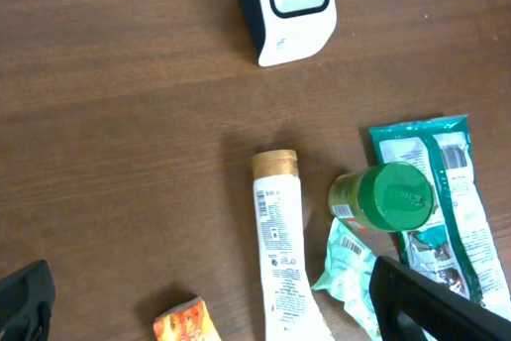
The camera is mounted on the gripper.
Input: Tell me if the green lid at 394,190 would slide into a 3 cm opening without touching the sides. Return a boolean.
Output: False
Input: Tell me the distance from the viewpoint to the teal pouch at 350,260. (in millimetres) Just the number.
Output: 329
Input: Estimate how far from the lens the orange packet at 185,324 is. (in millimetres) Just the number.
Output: 299
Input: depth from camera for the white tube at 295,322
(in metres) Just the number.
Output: 0.308
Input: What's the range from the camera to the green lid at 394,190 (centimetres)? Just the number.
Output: 30.3
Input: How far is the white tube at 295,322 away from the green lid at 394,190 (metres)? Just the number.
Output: 0.157
